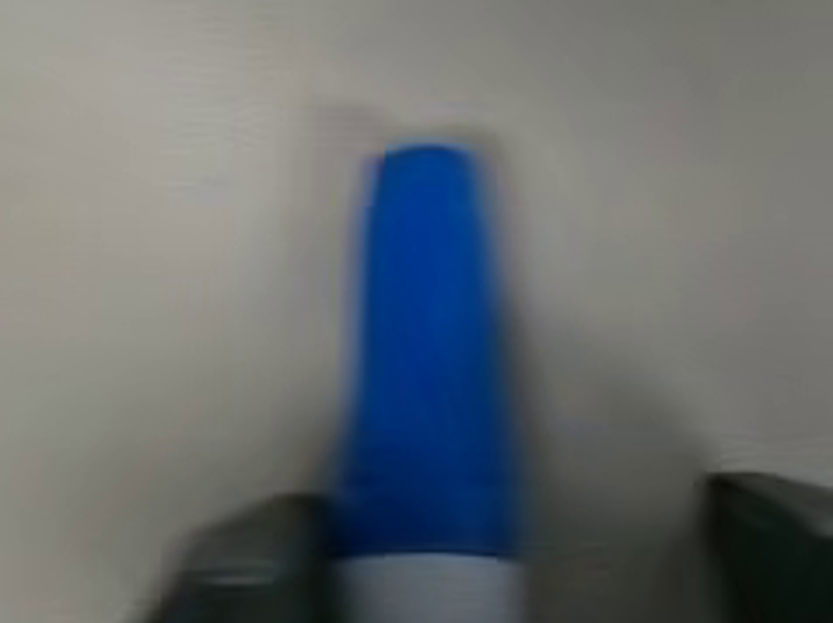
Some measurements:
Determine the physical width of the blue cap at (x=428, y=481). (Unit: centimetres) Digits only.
1.0
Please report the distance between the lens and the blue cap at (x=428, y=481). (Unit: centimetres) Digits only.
9.9
